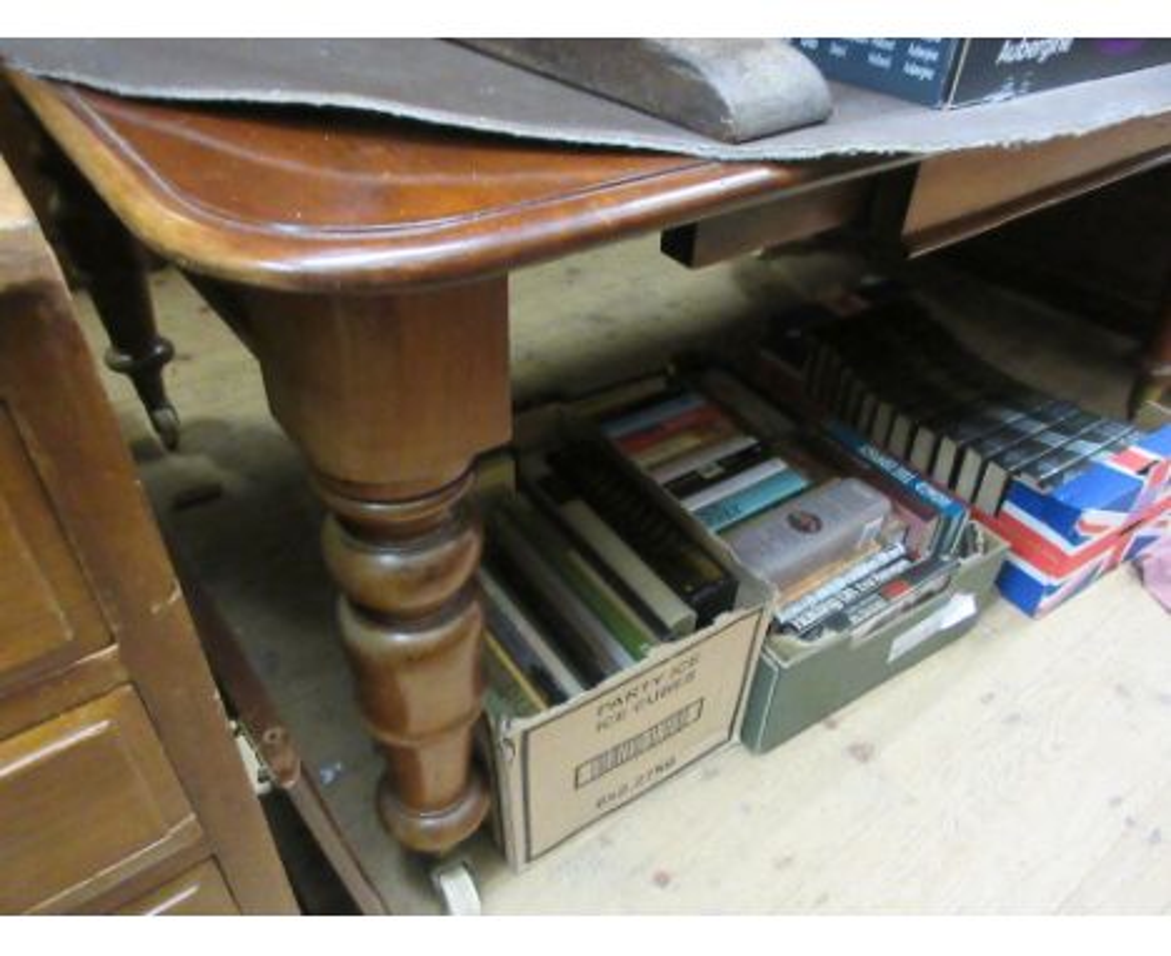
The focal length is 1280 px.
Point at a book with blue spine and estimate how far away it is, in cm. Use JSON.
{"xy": [751, 499], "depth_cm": 152.3}
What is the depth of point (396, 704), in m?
1.072
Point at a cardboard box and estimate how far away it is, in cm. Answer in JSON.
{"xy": [619, 714], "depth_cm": 126.5}
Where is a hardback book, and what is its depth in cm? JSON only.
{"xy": [609, 549], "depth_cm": 140.1}
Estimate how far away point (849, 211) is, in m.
1.048
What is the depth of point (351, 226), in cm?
79.5
